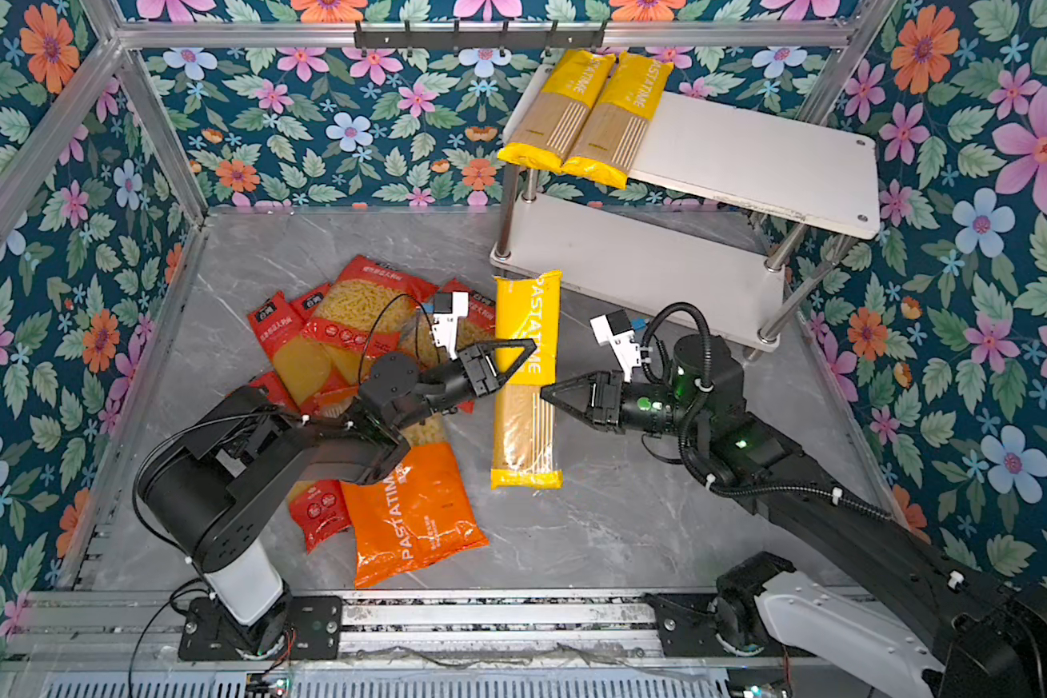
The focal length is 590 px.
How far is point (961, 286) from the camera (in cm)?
78.9
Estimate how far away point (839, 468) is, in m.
0.890
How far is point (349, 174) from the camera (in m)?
1.209
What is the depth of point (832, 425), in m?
0.942
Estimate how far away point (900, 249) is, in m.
0.888
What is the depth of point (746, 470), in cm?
57.5
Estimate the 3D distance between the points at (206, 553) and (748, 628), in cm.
59.8
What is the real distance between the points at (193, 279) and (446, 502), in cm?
66.5
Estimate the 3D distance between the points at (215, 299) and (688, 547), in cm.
88.6
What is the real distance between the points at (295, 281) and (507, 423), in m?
0.558
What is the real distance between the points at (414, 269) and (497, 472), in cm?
48.5
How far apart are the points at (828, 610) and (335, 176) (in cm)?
102.1
